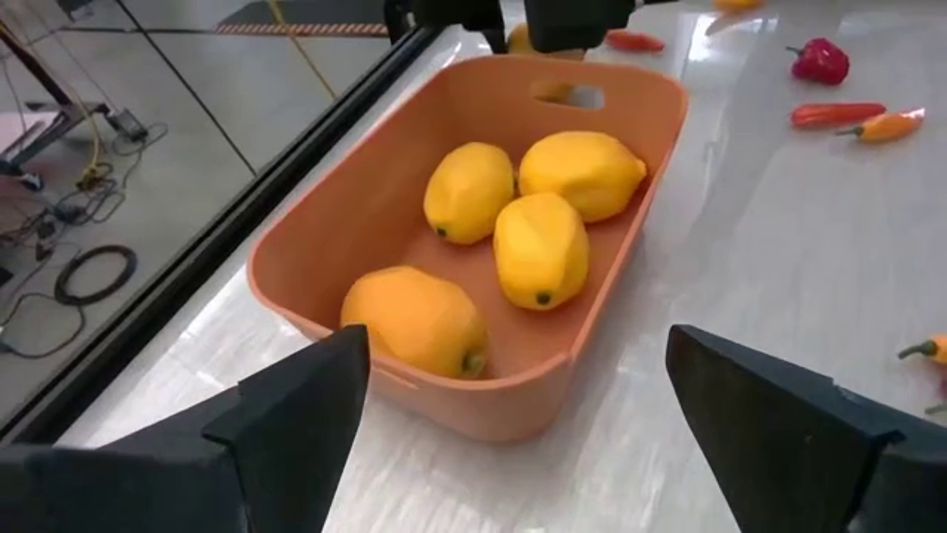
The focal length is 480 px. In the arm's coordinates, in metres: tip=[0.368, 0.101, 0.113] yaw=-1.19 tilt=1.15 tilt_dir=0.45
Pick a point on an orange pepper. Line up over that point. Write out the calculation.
Orange pepper: pixel (885, 126)
Going straight down, the gripper lands at: (548, 523)
Gap right in the picture ≈ 0.232 m
Gap up in the picture ≈ 0.205 m
Picture right, in the arm's axes = (cos(yaw), sin(yaw)) = (cos(-1.19), sin(-1.19)) = (0.372, -0.928)
Picture up, in the arm's axes = (-sin(yaw), cos(yaw)) = (0.928, 0.372)
Move = gap right × picture right + gap up × picture up = 0.232 × (0.372, -0.928) + 0.205 × (0.928, 0.372) = (0.277, -0.139) m
Goal = tip + move = (0.368, 0.101) + (0.277, -0.139) = (0.645, -0.038) m
Length of the move = √(0.277² + (-0.139)²) = 0.310 m
Lined up already (within 0.02 m)? 0.310 ≥ 0.02, so no
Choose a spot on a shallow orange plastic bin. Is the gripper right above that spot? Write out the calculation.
Shallow orange plastic bin: pixel (352, 230)
Going straight down, the gripper lands at: (548, 523)
Gap right in the picture ≈ -0.086 m
Gap up in the picture ≈ 0.131 m
Picture right, in the arm's axes = (cos(yaw), sin(yaw)) = (cos(-1.19), sin(-1.19)) = (0.372, -0.928)
Picture up, in the arm's axes = (-sin(yaw), cos(yaw)) = (0.928, 0.372)
Move = gap right × picture right + gap up × picture up = -0.086 × (0.372, -0.928) + 0.131 × (0.928, 0.372) = (0.090, 0.129) m
Goal = tip + move = (0.368, 0.101) + (0.090, 0.129) = (0.458, 0.230) m
Length of the move = √(0.090² + 0.129²) = 0.157 m
Lined up (within 0.02 m)? 0.157 ≥ 0.02, so no
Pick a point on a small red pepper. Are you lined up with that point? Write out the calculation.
Small red pepper: pixel (629, 42)
Going straight down, the gripper lands at: (548, 523)
Gap right in the picture ≈ 0.115 m
Gap up in the picture ≈ 0.382 m
Picture right, in the arm's axes = (cos(yaw), sin(yaw)) = (cos(-1.19), sin(-1.19)) = (0.372, -0.928)
Picture up, in the arm's axes = (-sin(yaw), cos(yaw)) = (0.928, 0.372)
Move = gap right × picture right + gap up × picture up = 0.115 × (0.372, -0.928) + 0.382 × (0.928, 0.372) = (0.397, 0.035) m
Goal = tip + move = (0.368, 0.101) + (0.397, 0.035) = (0.765, 0.136) m
Length of the move = √(0.397² + 0.035²) = 0.399 m
Lined up (within 0.02 m)? 0.399 ≥ 0.02, so no
